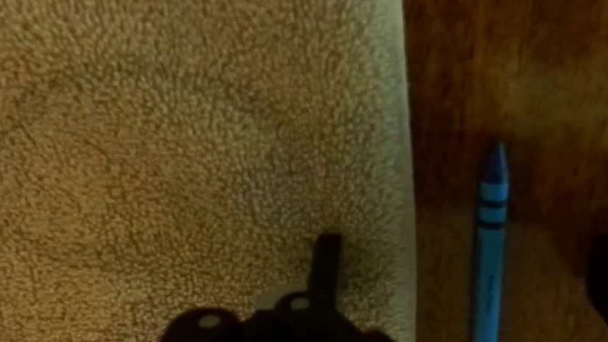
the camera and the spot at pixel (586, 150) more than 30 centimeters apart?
Nope.
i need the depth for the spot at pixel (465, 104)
About 14.3 centimeters.
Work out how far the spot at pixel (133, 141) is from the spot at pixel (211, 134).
About 2.3 centimeters.
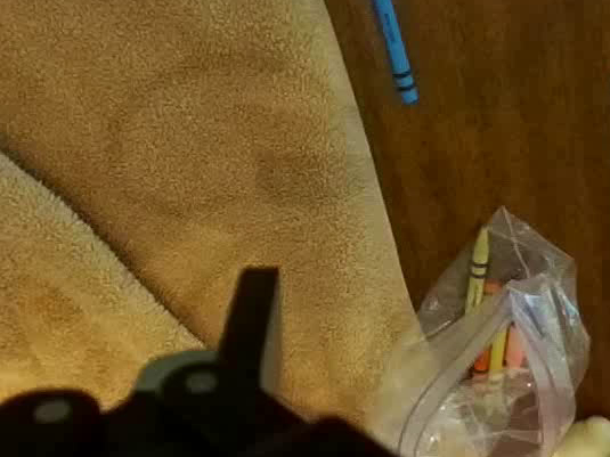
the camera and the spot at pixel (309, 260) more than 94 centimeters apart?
Nope.
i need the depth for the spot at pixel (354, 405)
About 45.7 centimeters.
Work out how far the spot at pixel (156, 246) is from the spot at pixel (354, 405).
About 13.9 centimeters.
